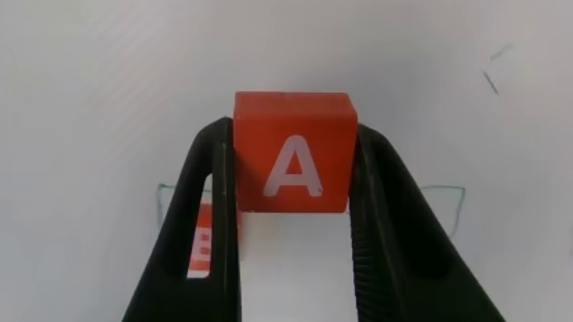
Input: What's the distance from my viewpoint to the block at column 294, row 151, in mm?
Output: 110 mm.
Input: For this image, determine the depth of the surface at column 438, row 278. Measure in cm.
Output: 8.3 cm.
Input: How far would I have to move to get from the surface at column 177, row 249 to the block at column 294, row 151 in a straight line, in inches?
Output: 1.5 in.
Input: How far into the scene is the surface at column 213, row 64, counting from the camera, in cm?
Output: 19.4 cm.
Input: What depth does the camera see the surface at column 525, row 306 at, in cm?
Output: 25.9 cm.
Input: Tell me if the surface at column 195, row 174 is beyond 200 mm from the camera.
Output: Nope.
